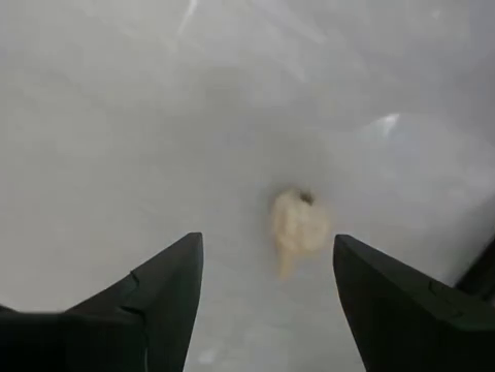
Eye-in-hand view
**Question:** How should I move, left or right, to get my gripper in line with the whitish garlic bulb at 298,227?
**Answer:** Right.

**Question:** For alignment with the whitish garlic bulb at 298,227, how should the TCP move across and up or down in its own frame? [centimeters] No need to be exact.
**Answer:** 2 centimeters right; 4 centimeters down.

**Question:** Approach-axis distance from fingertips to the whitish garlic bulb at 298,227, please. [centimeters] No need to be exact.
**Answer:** 8 centimeters.

